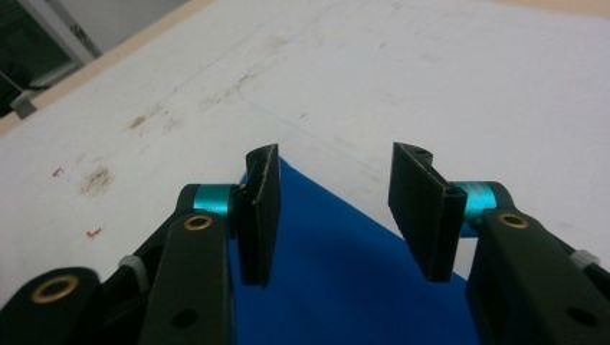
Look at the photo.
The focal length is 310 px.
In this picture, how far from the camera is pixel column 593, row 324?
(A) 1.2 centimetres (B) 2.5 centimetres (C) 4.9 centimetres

C

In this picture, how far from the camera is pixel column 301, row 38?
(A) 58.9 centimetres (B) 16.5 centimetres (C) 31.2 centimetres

C

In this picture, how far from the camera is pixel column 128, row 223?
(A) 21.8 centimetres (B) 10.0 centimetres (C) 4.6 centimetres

A

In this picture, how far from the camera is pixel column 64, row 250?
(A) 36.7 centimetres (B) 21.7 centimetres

B

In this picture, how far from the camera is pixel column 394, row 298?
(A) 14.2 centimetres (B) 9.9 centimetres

A

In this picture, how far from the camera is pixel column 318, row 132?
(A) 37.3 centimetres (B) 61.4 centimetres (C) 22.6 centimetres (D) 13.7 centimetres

C

